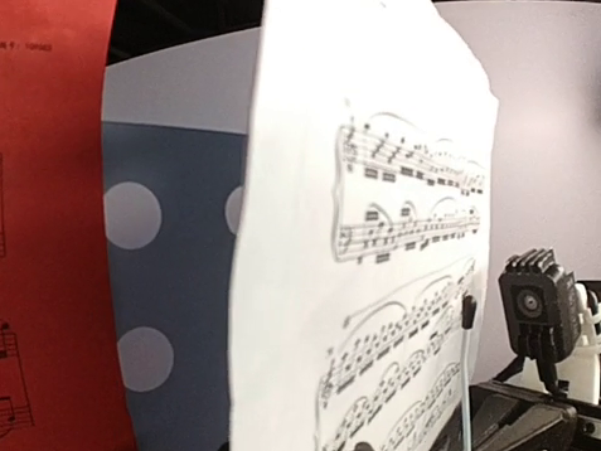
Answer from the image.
How far into the scene is the point at (209, 32), counting from the camera? No need to be exact. Reply in plain English.
Answer: The depth is 304 centimeters.
How far into the scene is the point at (320, 281), counting from the camera? No need to be exact. Reply in plain English.
Answer: The depth is 8 centimeters.
How far into the scene is the point at (498, 68), counting from the camera? No need to be exact. Reply in plain English.
Answer: The depth is 52 centimeters.
